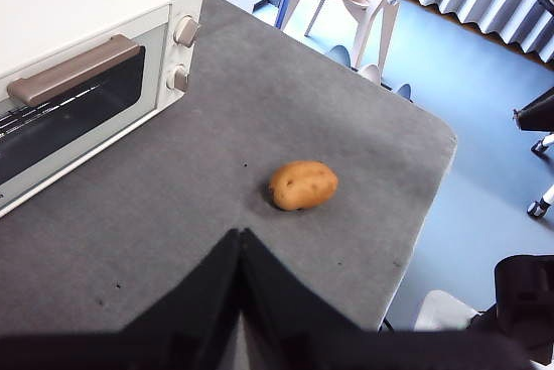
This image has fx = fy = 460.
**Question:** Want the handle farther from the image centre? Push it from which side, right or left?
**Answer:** right

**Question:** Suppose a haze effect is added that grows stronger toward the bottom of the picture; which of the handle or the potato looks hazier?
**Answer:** the potato

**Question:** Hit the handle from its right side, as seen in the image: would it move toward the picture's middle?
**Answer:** no

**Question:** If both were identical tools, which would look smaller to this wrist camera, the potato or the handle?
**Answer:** the potato

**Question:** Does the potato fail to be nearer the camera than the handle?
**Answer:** yes

